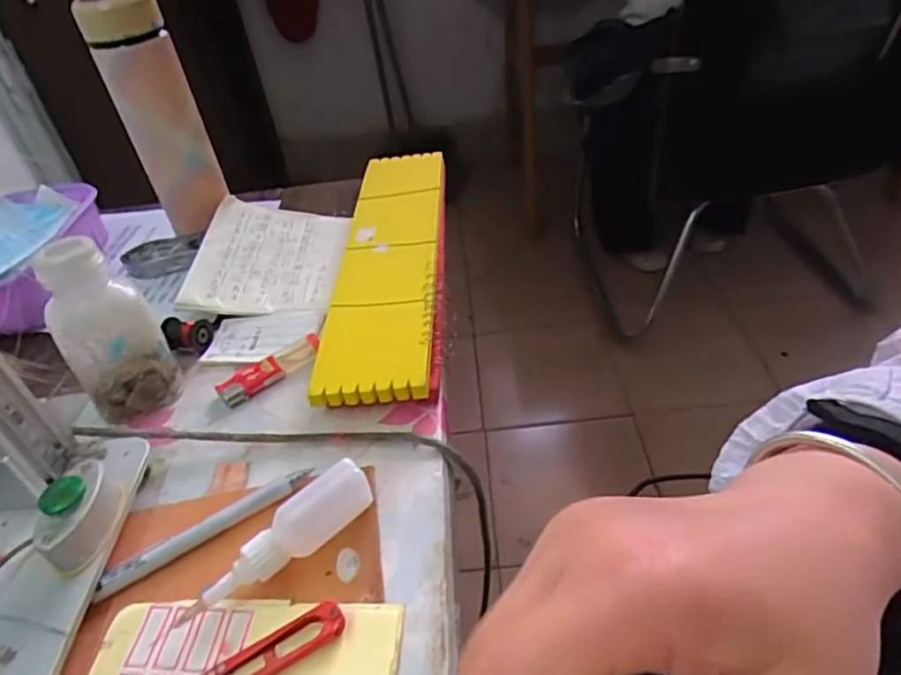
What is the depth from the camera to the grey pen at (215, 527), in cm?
36.5
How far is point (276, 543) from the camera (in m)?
0.320
